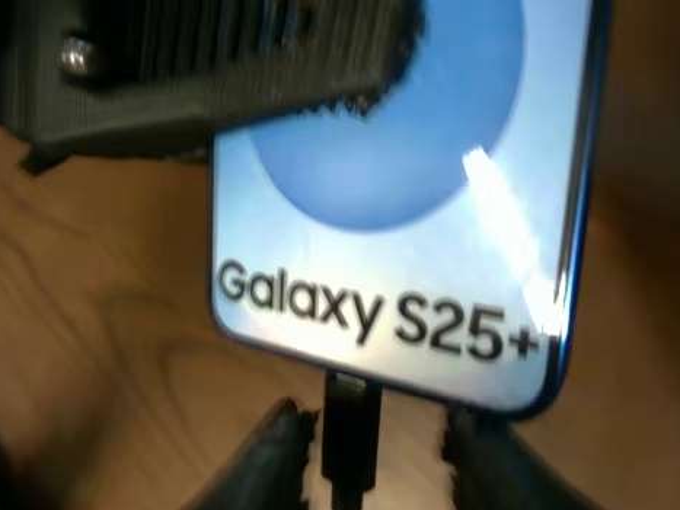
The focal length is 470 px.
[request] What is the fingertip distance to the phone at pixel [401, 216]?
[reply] around 4.6 cm
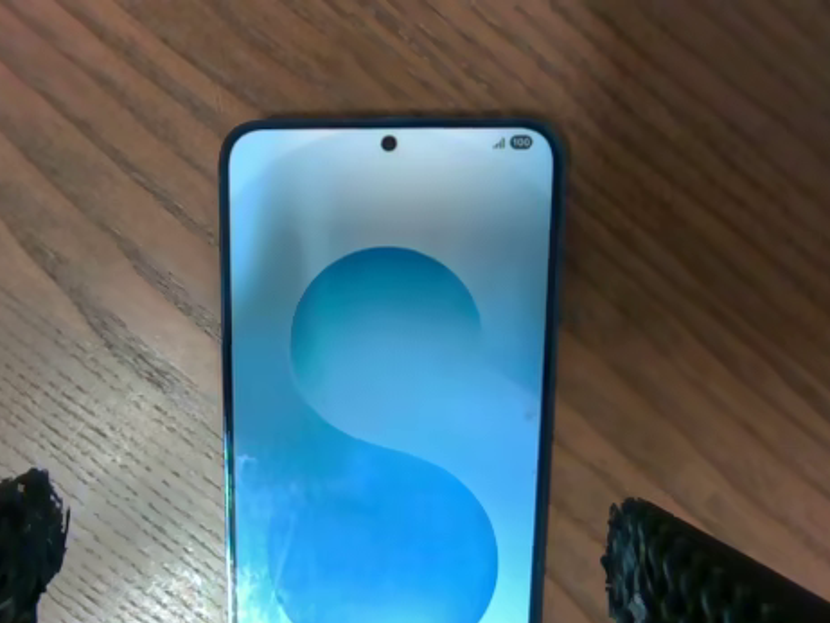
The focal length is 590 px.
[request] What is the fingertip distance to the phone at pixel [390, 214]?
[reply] around 6.6 cm
